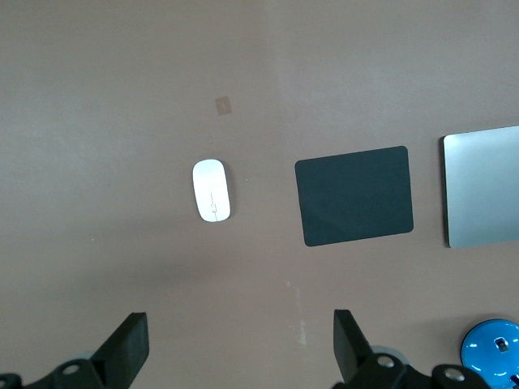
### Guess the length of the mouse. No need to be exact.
4 in.

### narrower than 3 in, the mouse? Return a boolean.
True

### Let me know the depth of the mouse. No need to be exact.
22 in.

